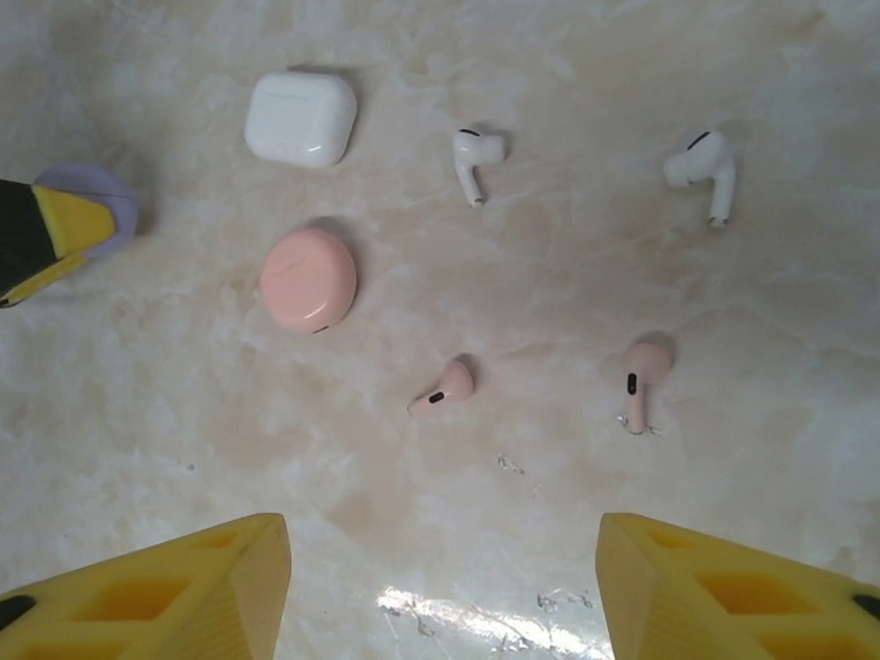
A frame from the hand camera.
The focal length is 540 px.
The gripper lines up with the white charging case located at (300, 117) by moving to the left.
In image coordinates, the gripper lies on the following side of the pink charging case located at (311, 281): right.
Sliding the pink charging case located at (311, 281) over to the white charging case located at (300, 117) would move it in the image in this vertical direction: up.
